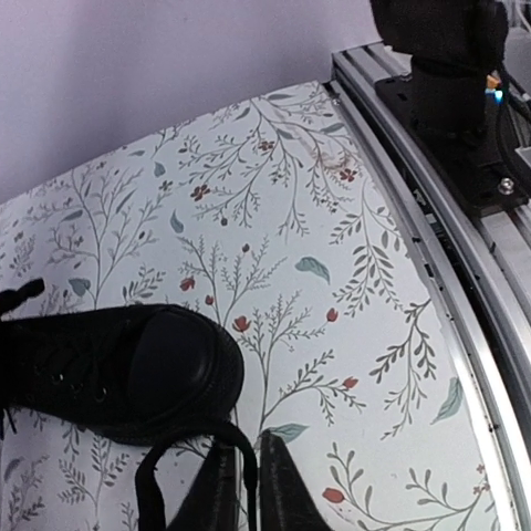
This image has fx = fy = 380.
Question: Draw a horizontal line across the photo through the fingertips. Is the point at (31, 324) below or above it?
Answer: above

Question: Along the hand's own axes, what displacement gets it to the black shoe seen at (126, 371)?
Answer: left by 6.5 cm / down by 4.6 cm / forward by 8.0 cm

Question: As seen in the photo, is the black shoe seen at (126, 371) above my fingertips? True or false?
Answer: true

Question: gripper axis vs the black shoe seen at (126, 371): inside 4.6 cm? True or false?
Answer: false

